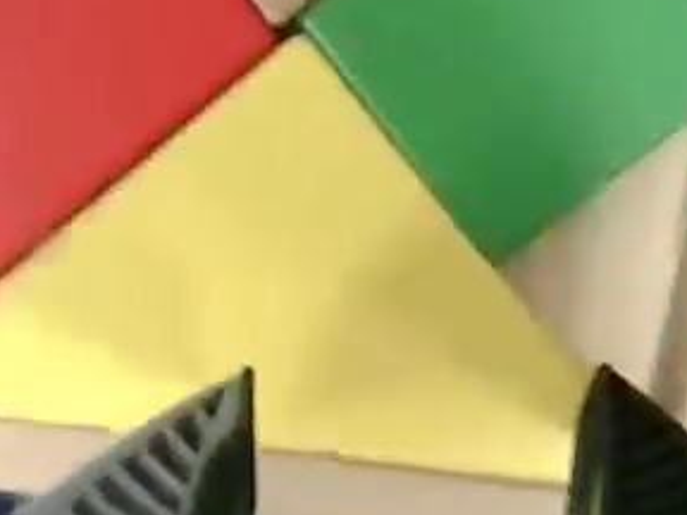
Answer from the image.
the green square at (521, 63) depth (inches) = 4.8
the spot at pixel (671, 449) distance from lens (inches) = 4.3
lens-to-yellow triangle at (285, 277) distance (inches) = 5.2
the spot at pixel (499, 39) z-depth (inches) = 4.7
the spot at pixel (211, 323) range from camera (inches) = 5.3
